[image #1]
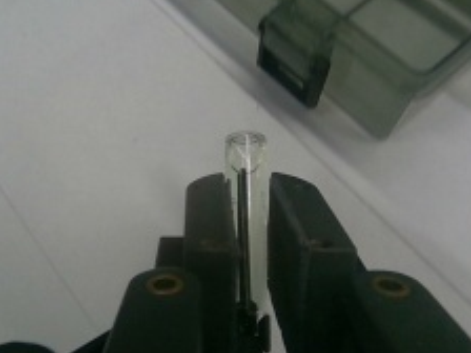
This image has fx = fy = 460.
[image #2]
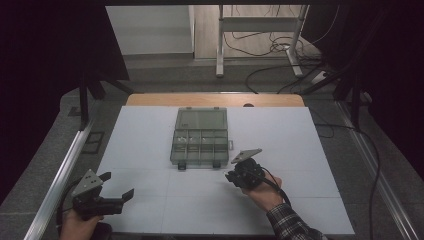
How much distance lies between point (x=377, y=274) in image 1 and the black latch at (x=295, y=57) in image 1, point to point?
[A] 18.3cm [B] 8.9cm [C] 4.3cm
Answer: B
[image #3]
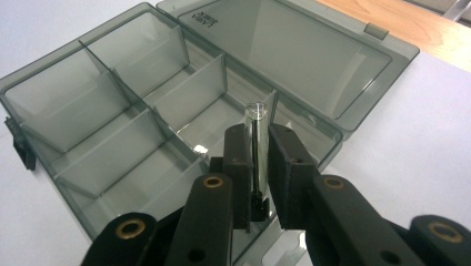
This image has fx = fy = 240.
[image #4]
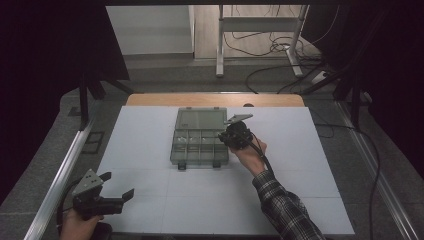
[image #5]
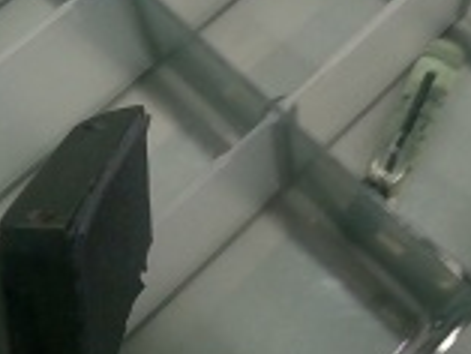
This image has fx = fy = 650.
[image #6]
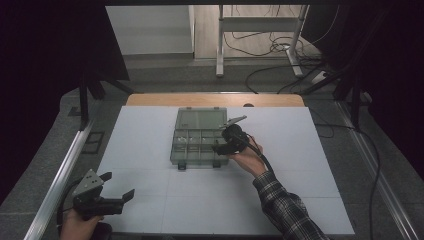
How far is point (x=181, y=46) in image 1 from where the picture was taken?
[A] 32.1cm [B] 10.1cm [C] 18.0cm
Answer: C
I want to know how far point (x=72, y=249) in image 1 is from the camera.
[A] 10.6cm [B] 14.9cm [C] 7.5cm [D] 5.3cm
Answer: B
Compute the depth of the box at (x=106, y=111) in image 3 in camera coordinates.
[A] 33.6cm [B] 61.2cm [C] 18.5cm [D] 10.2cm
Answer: C
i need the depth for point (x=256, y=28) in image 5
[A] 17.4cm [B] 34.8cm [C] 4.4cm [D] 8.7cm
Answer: A
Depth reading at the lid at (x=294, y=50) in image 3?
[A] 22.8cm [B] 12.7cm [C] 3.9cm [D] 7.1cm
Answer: A
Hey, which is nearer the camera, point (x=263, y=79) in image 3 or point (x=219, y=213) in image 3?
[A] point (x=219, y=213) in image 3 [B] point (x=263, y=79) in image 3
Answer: A
